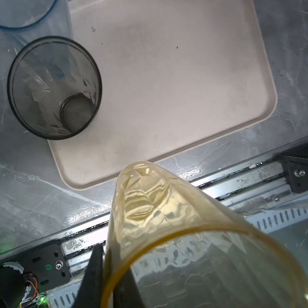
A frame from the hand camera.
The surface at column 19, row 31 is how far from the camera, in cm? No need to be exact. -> 12 centimeters
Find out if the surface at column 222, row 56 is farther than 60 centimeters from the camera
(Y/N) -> N
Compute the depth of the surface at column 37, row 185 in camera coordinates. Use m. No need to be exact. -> 0.26 meters
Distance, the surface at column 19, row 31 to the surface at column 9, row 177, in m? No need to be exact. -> 0.22 meters
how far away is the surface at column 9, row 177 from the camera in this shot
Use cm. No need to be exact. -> 24 centimeters
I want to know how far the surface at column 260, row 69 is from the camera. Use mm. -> 349 millimeters
